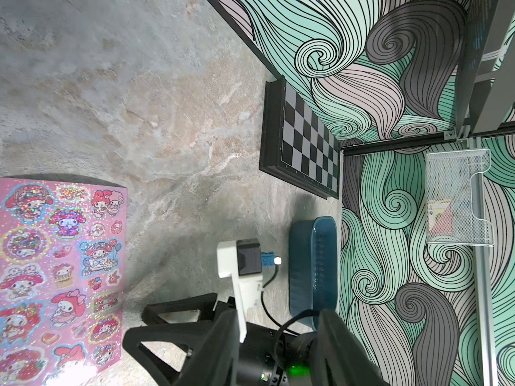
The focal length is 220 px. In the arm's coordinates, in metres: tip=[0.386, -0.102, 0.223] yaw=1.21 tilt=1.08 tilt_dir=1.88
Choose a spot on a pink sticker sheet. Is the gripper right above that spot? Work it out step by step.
Pink sticker sheet: pixel (54, 311)
Where the gripper would land: (101, 266)
Offset right in the picture ~ -0.031 m
Offset up in the picture ~ -0.032 m
Picture right, in the arm's axes = (cos(yaw), sin(yaw)) = (cos(1.21), sin(1.21)) = (0.353, 0.936)
Picture up, in the arm's axes = (-sin(yaw), cos(yaw)) = (-0.936, 0.353)
Move = offset right * picture right + offset up * picture up = -0.031 * (0.353, 0.936) + (-0.032) * (-0.936, 0.353) = (0.019, -0.040) m
New position = tip + move = (0.386, -0.102) + (0.019, -0.040) = (0.405, -0.142) m
Length of the move = sqrt(0.019**2 + (-0.040)**2) = 0.044 m
Lined up (within 0.02 m)? 0.044 >= 0.02, so no
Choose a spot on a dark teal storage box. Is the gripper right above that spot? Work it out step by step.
Dark teal storage box: pixel (312, 259)
Where the gripper would land: (101, 266)
Offset right in the picture ~ 0.352 m
Offset up in the picture ~ -0.034 m, after correcting for the viewing angle (in raw pixels, the point is above the landing spot)
Picture right, in the arm's axes = (cos(yaw), sin(yaw)) = (cos(1.21), sin(1.21)) = (0.353, 0.936)
Picture up, in the arm's axes = (-sin(yaw), cos(yaw)) = (-0.936, 0.353)
Move = offset right * picture right + offset up * picture up = 0.352 * (0.353, 0.936) + (-0.034) * (-0.936, 0.353) = (0.156, 0.317) m
New position = tip + move = (0.386, -0.102) + (0.156, 0.317) = (0.542, 0.215) m
Length of the move = sqrt(0.156**2 + 0.317**2) = 0.353 m
Lined up (within 0.02 m)? 0.353 >= 0.02, so no
